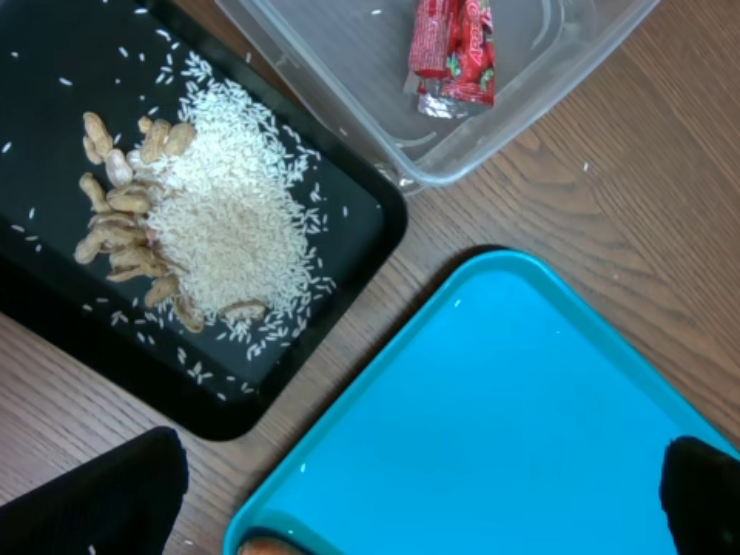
**The tray seen at (3, 102) would linger in the frame longest under a pan in which direction, right or left?
[a] right
[b] left**
b

**To get the tray seen at (3, 102) more centred, should the arm rotate the camera a bit left?
[a] yes
[b] no**
a

